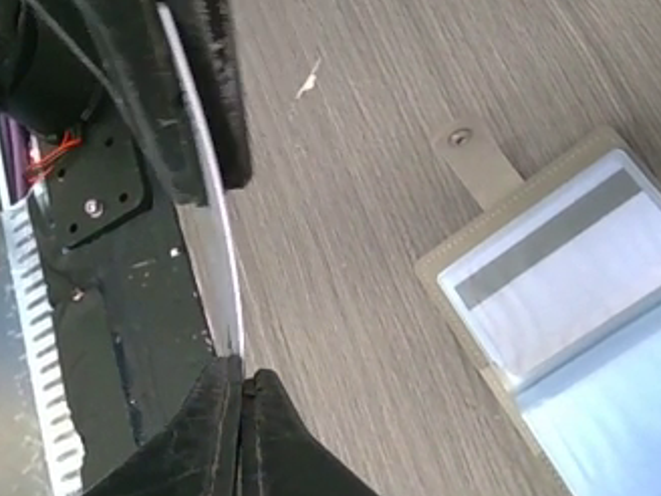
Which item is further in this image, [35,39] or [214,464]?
[35,39]

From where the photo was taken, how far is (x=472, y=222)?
0.364 m

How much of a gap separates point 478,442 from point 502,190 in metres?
0.112

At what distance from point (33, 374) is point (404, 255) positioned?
0.241m

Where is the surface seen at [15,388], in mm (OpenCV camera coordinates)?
(-194, 86, 466)

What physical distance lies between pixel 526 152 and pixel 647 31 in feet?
0.231

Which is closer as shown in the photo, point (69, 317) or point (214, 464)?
point (214, 464)

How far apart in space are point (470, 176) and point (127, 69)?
0.261 m

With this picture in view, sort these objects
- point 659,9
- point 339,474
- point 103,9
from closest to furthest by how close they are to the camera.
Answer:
point 339,474, point 103,9, point 659,9

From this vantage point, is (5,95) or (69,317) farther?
(69,317)

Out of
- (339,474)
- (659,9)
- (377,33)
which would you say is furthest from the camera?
(377,33)

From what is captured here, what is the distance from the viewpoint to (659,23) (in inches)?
14.00

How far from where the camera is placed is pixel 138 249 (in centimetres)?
45.0

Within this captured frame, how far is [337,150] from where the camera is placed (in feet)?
1.343

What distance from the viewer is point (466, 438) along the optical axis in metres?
0.347

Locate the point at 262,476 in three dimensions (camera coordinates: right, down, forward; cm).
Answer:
(-0.8, 2.6, 8.7)

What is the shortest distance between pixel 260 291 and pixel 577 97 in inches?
6.93

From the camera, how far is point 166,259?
0.440m

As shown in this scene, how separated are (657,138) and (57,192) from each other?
1.097 ft

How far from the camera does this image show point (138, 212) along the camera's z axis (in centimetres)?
45.3

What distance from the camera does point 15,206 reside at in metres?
0.503

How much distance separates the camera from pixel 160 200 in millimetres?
452

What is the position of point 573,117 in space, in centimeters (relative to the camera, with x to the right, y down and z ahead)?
(10.6, -5.7, 36.2)
